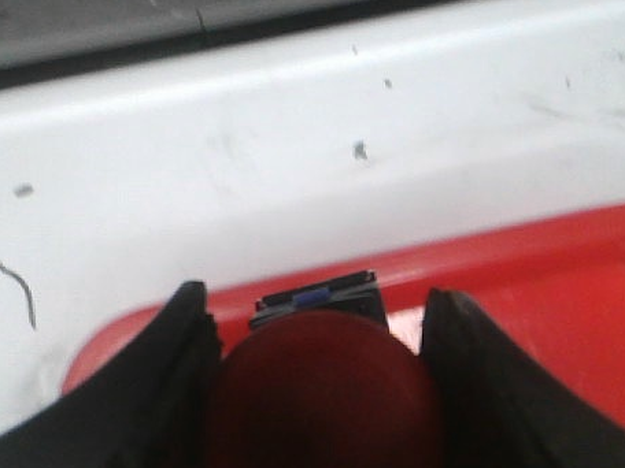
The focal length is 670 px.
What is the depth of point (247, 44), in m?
0.315
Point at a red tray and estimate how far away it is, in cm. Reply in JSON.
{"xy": [601, 282], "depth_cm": 29.0}
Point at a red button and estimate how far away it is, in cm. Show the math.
Position in the image: (324, 426)
Opposite edges: (204, 426), (440, 426)
Size in pixels = 440 - 204 = 236 px
Actual size: about 3.5 cm
Depth = focal length * actual size / size in pixels = 670 * 3.5 / 236 = 9.9 cm
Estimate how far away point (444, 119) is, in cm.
30.7
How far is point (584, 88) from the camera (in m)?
0.313
